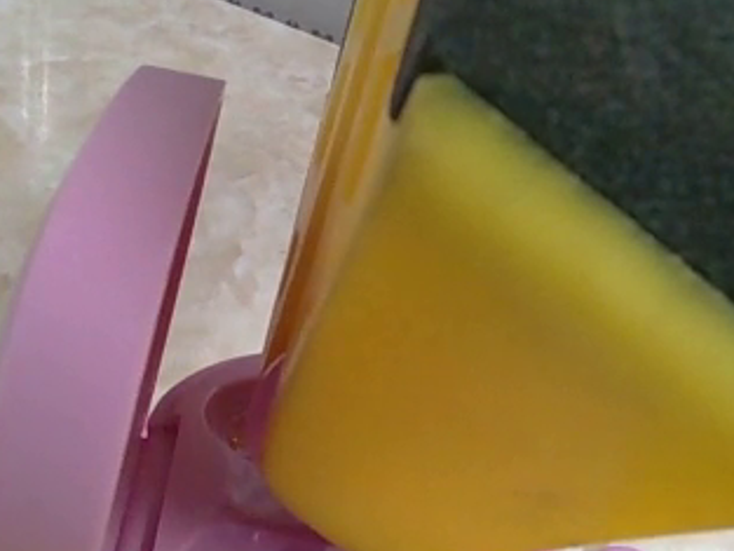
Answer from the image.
Query: Depth estimate for the spot at pixel x=409, y=507, please. In centimeters, please. Round it. Just the number.
Result: 6
Query: How far back from the lens is the spot at pixel x=155, y=186? In centimeters, please. Round it. Just the number.
Result: 7
Query: Depth of the spot at pixel x=233, y=547 from the viewer? In centimeters, please. Round it. Just the number.
Result: 8
Query: The spot at pixel x=639, y=296 and the spot at pixel x=298, y=116: which of them is farther from the lens?
Result: spot at pixel x=298, y=116
Query: how far away is the spot at pixel x=174, y=547 from the camera in this shot
In centimeters, please. Round it. Just the number.
Result: 7
